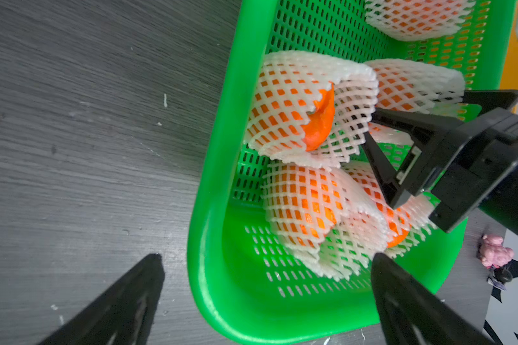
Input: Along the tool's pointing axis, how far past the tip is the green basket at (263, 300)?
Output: 1.1 cm.
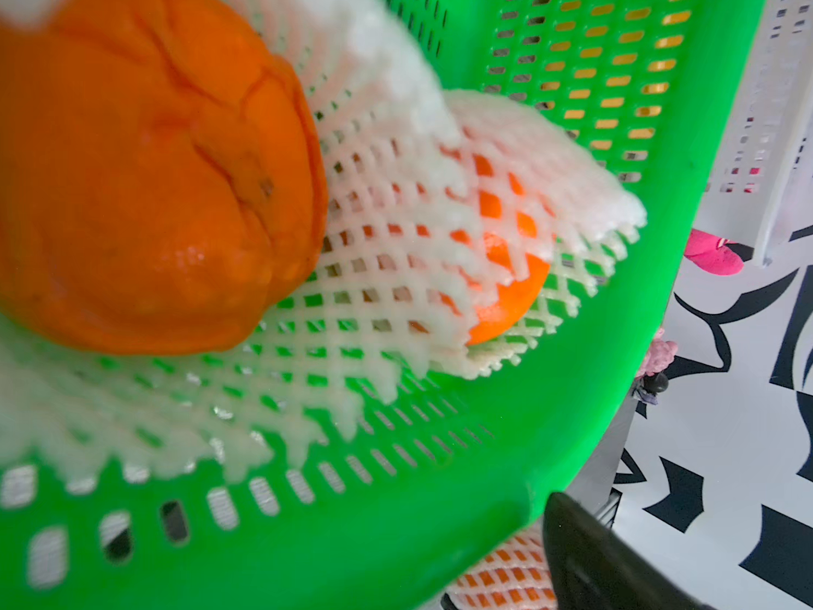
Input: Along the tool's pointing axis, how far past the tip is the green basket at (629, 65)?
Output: 9.4 cm.
